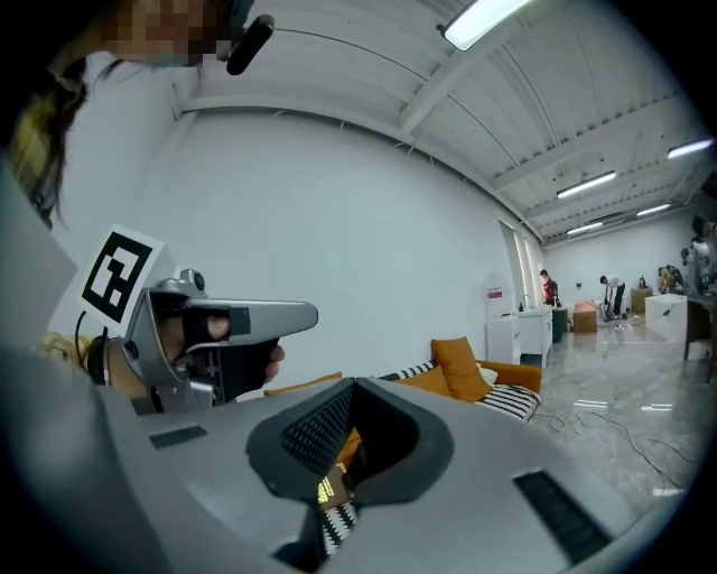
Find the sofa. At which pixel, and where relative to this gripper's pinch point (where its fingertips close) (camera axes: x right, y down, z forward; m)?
(493, 388), offset (0.973, 0.648, 0.824)

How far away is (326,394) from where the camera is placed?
0.087 m

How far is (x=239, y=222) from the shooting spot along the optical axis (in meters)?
0.765

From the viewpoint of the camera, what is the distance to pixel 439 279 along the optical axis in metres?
1.293

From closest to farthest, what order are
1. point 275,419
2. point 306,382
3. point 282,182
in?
point 275,419 < point 306,382 < point 282,182

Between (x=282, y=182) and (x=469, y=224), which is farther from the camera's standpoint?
(x=469, y=224)

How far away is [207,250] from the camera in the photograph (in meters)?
0.681

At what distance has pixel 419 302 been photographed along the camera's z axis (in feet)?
3.835

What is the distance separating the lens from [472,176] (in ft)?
5.690

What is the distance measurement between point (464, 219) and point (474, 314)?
41.35 inches

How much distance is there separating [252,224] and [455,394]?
5.068ft

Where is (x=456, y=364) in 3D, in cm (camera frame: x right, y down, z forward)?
(66.7, 50.6, 101.7)

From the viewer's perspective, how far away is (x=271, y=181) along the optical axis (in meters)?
0.866

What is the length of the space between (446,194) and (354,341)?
1.770 metres

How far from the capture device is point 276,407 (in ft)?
0.222

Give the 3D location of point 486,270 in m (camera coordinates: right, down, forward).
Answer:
(1.458, -0.233, 1.666)

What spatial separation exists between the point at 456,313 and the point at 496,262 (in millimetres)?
1210

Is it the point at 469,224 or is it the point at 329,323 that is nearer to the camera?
the point at 329,323
